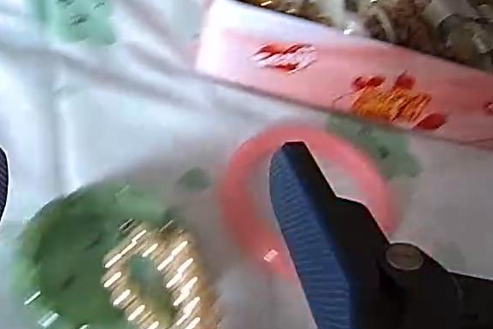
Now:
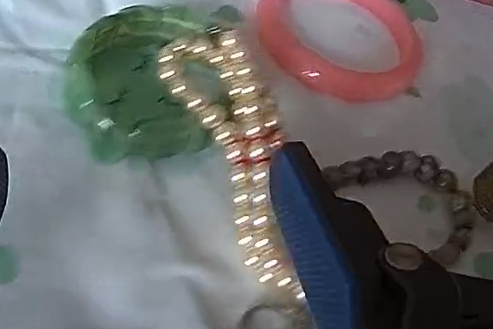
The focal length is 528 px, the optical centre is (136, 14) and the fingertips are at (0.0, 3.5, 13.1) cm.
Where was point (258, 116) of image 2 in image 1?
out of view
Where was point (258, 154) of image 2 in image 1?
out of view
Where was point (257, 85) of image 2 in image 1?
[203, 297]
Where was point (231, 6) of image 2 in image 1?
[198, 169]
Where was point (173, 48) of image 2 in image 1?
[122, 247]
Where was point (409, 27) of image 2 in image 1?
[387, 187]
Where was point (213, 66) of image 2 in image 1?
[160, 271]
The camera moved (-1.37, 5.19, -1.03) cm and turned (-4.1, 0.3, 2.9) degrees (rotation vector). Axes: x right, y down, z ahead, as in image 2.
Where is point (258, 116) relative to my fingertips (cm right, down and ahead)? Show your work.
In image 1: out of view, so can't triangulate
Estimated depth ≈ 15.1 cm
Right of the camera = (x - centre x) * depth / focal length = (258 - 136) * 15.1 / 528 = 3.5 cm
Down from the camera = (y - centre y) * depth / focal length = (116 - 14) * 15.1 / 528 = 2.9 cm
Offset = (right, down, depth) - fingertips = (3.5, 2.9, 15.1) - (0.0, 3.5, 13.1) = (3.5, -0.6, 2.0) cm
Between the fingers? no
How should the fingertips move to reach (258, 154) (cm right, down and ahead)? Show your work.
In image 1: out of view, so can't triangulate
Estimated depth ≈ 14.5 cm
Right of the camera ≈ 3.5 cm
Down from the camera ≈ 4.0 cm
Offset = (right, down, depth) - fingertips = (3.5, 4.0, 14.5) - (0.0, 3.5, 13.1) = (3.5, 0.5, 1.4) cm
Between the fingers? maybe
